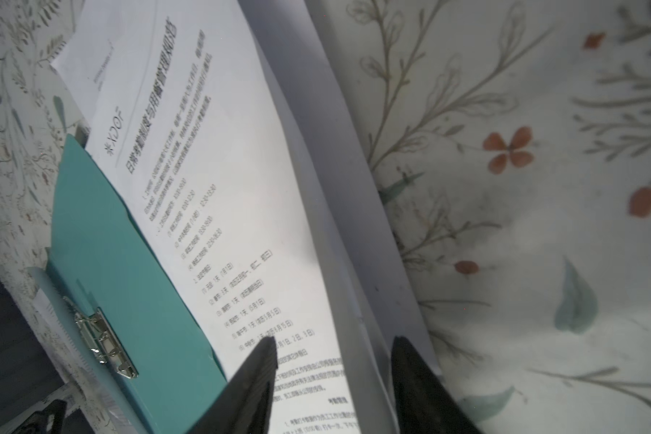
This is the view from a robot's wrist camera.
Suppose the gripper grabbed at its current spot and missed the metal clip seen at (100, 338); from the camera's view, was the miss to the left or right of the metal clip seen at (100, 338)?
right

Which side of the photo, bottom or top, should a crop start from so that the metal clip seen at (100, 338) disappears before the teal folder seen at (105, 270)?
bottom

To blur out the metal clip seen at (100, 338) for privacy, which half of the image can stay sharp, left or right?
right

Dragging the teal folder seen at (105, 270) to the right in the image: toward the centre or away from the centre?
toward the centre

